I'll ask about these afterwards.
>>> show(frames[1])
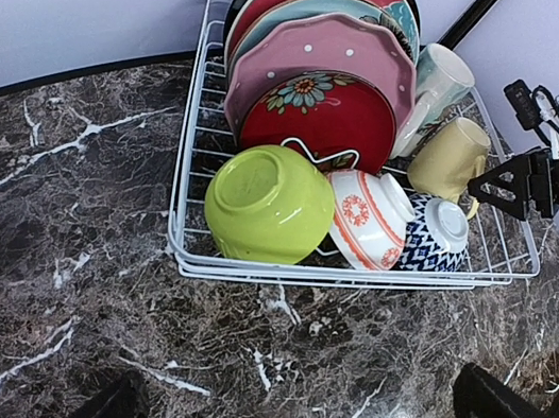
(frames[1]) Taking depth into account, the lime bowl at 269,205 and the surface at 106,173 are nineteen centimetres apart.
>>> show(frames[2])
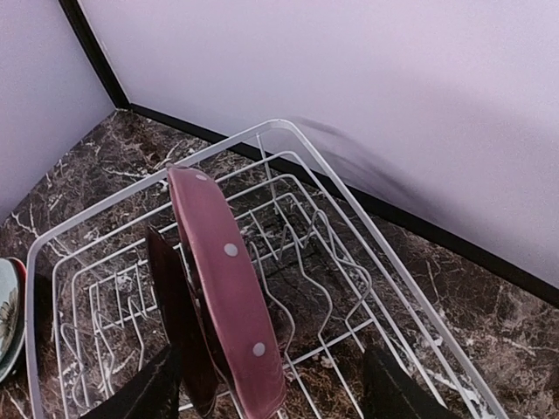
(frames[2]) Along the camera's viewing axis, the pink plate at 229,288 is twelve centimetres out.
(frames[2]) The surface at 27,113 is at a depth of forty-seven centimetres.
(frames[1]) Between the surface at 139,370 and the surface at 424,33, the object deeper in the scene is the surface at 424,33.
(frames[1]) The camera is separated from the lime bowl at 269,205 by twenty-six centimetres.
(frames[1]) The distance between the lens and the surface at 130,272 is thirty-one centimetres.
